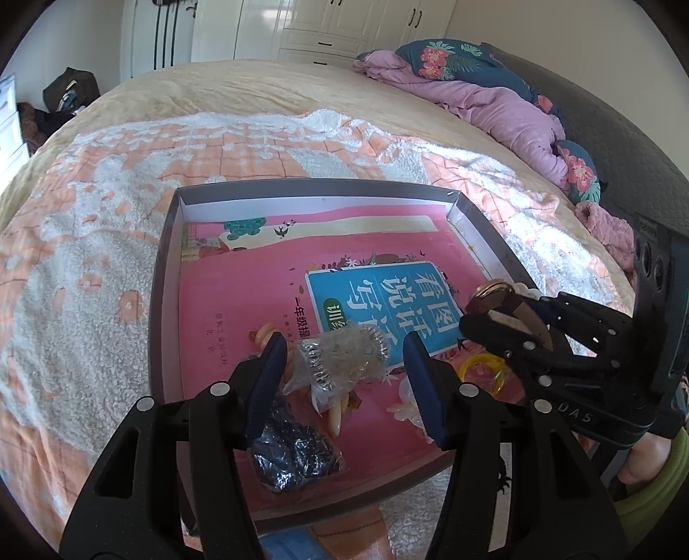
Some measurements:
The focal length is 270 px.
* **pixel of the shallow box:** x=166, y=276
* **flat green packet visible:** nope
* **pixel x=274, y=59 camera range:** 1.722 m
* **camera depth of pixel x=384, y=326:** 0.182 m
